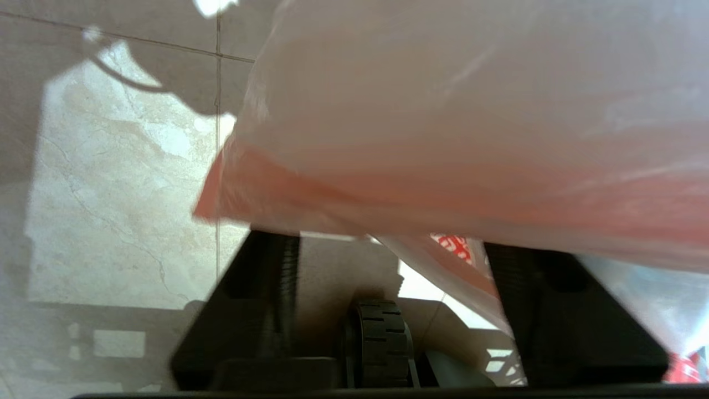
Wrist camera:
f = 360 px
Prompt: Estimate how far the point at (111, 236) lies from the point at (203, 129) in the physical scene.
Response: Around 0.18 meters, point to point.

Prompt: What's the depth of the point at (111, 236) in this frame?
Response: Roughly 0.41 meters.

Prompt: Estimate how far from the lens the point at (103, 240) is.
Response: 0.41 meters or so.

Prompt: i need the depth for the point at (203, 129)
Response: 0.35 meters or so.

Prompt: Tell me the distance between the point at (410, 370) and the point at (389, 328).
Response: Approximately 0.05 meters.

